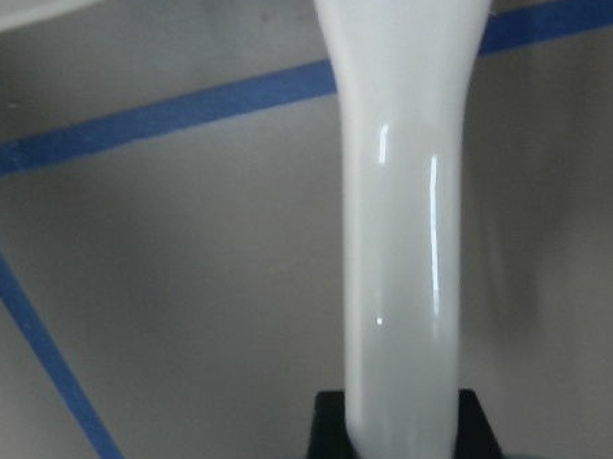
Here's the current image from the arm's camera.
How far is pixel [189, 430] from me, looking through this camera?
around 26.0 cm

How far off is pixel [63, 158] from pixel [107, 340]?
around 7.3 cm

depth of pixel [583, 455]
around 23.6 cm

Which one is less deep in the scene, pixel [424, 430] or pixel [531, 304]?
pixel [424, 430]

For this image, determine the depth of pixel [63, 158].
around 20.5 cm

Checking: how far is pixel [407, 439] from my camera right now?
around 12.5 cm

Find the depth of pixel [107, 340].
around 24.1 cm

